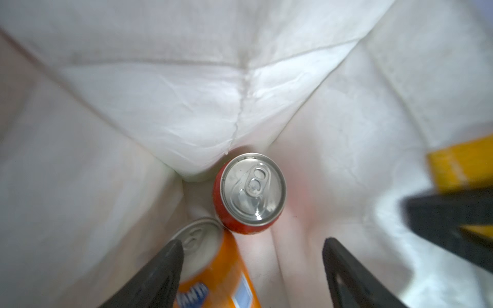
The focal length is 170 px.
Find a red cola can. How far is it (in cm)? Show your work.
Position in the image: (249, 190)
Endpoints: (212, 193), (286, 193)
Apparent size = 286 - 212 = 74 px
Real size ≈ 5.8 cm
Depth = focal length * real size / apparent size = 170 * 5.8 / 74 = 13.3 cm
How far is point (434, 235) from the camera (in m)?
0.072
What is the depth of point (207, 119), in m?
0.085
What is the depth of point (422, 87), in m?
0.065
